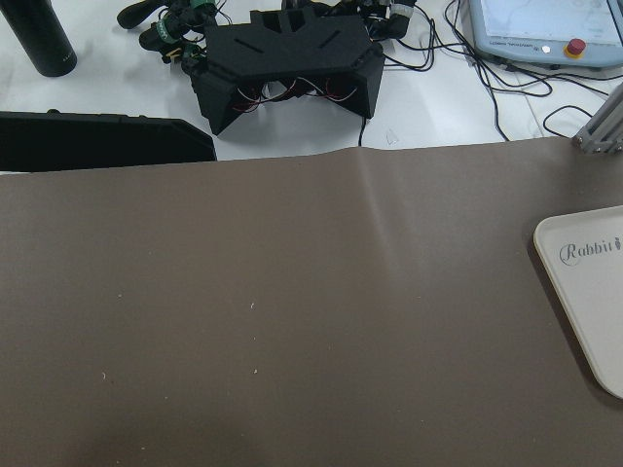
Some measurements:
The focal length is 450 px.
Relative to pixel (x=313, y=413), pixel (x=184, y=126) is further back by 0.108 meters.
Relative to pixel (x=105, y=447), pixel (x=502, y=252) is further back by 0.116 meters.
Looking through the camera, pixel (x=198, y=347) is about 0.479 meters away.
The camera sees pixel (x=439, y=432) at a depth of 0.452 meters.
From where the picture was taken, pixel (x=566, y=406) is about 0.469 meters away.
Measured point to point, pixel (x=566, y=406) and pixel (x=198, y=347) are 0.389 meters apart.
